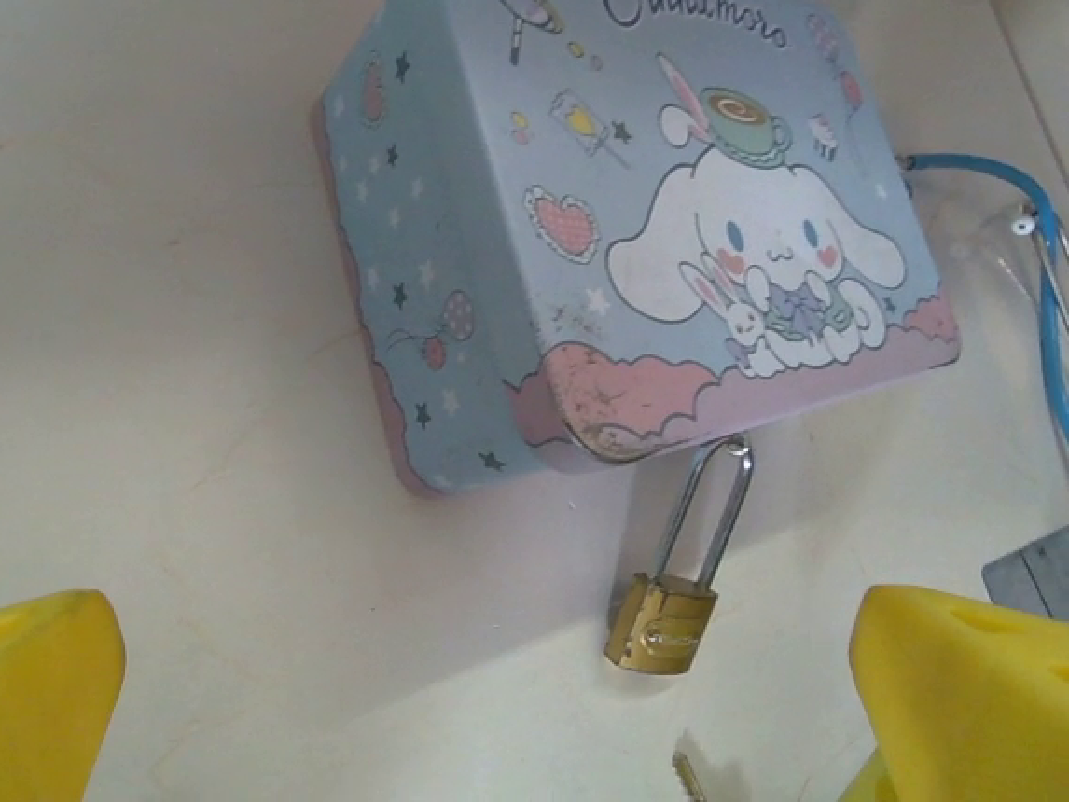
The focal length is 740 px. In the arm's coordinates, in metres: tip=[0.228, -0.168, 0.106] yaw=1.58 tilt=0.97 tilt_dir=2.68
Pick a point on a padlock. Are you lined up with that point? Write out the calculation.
Padlock: pixel (663, 623)
Going straight down, the gripper lands at: (261, 636)
Error right in the image ≈ 0.109 m
Error up in the image ≈ 0.003 m
Image right, in the arm's axes = (cos(yaw), sin(yaw)) = (cos(1.58), sin(1.58)) = (-0.009, 1.000)
Image up, in the arm's axes = (-sin(yaw), cos(yaw)) = (-1.000, -0.009)
Move = error right · image right + error up · image up = 0.109 · (-0.009, 1.000) + 0.003 · (-1.000, -0.009) = (-0.004, 0.109) m
Goal = tip + move = (0.228, -0.168) + (-0.004, 0.109) = (0.224, -0.059) m
Distance to move = √((-0.004)² + 0.109²) = 0.109 m
Lined up (within 0.02 m)? 0.109 ≥ 0.02, so no
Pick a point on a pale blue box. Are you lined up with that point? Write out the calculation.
Pale blue box: pixel (622, 187)
Going straight down, the gripper lands at: (261, 636)
Error right in the image ≈ 0.048 m
Error up in the image ≈ 0.093 m
Image right, in the arm's axes = (cos(yaw), sin(yaw)) = (cos(1.58), sin(1.58)) = (-0.009, 1.000)
Image up, in the arm's axes = (-sin(yaw), cos(yaw)) = (-1.000, -0.009)
Move = error right · image right + error up · image up = 0.048 · (-0.009, 1.000) + 0.093 · (-1.000, -0.009) = (-0.093, 0.047) m
Goal = tip + move = (0.228, -0.168) + (-0.093, 0.047) = (0.135, -0.121) m
Distance to move = √((-0.093)² + 0.047²) = 0.104 m
Lined up (within 0.02 m)? 0.104 ≥ 0.02, so no
